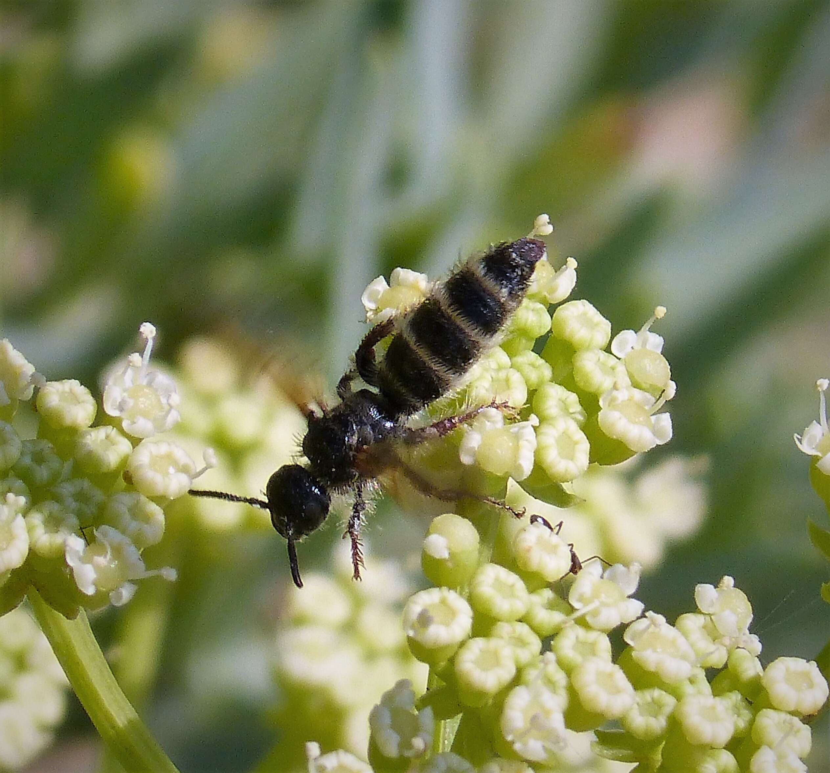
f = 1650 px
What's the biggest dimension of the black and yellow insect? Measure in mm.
12 mm.
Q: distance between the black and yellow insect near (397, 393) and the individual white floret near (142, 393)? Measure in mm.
9 mm.
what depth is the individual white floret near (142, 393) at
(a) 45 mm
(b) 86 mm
a
